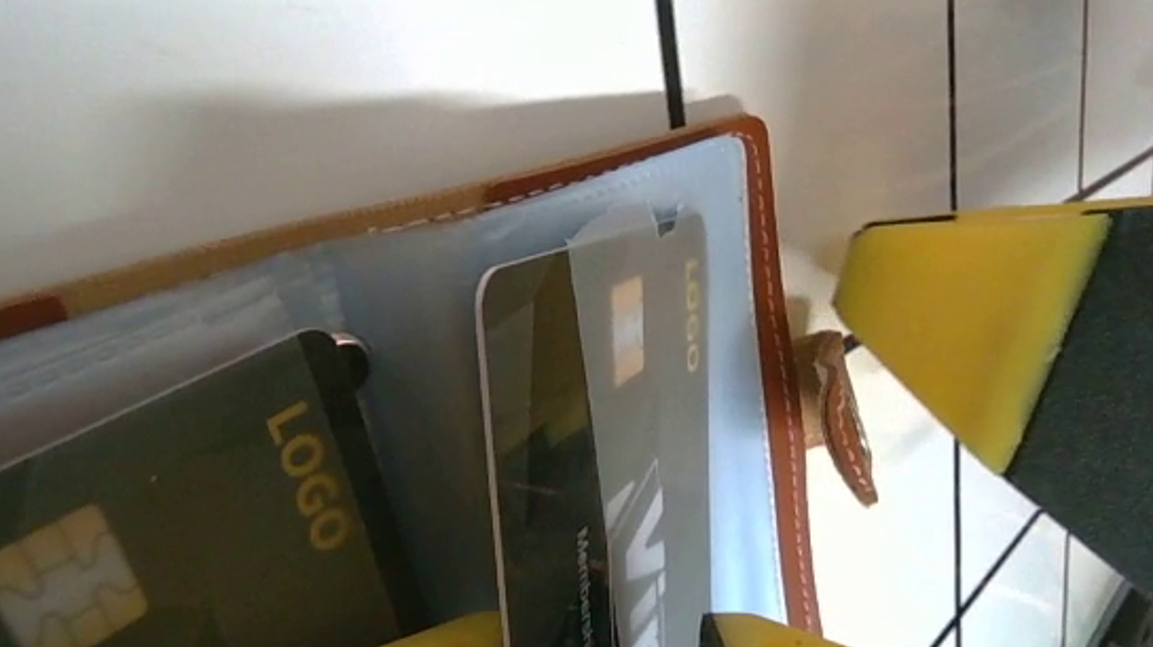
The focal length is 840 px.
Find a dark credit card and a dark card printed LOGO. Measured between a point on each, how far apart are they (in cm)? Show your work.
Dark credit card: at (176, 561), depth ≈ 6.9 cm
Dark card printed LOGO: at (64, 588), depth ≈ 6.3 cm
Difference across the image ≈ 0.6 cm
Depth difference = 6.9 - 6.3 = 0.6 cm
Total distance = sqrt(difference across the image^2 + depth difference^2) = sqrt(0.6^2 + 0.6^2) = 0.8 cm
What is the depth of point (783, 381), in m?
0.150
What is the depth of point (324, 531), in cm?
7.9
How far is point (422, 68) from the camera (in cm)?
9.4
